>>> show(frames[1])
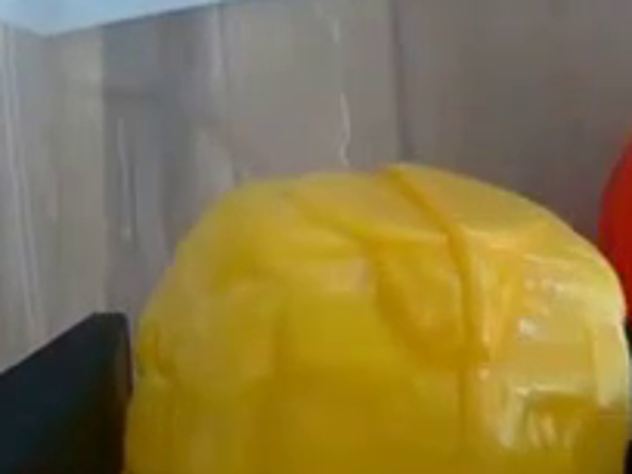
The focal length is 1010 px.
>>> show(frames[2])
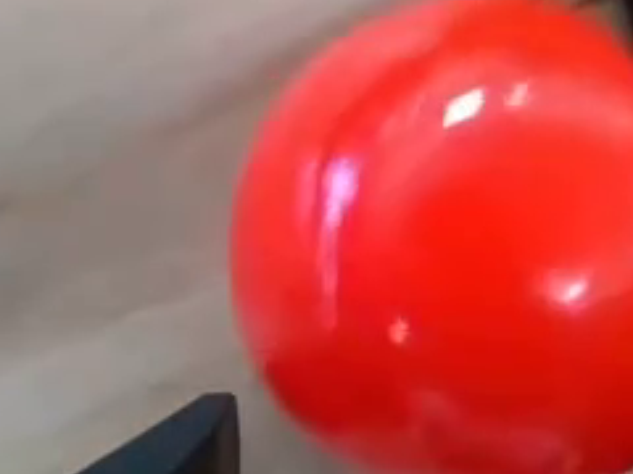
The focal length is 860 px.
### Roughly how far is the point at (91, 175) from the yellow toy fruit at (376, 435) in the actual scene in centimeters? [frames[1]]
7.4

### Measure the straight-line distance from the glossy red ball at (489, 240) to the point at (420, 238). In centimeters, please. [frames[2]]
0.7

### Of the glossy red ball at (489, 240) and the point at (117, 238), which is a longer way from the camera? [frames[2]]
point at (117, 238)

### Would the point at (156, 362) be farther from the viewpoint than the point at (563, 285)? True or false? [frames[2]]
true

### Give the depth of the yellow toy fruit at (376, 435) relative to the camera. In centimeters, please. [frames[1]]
7.9

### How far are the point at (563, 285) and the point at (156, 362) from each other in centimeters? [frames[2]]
5.8

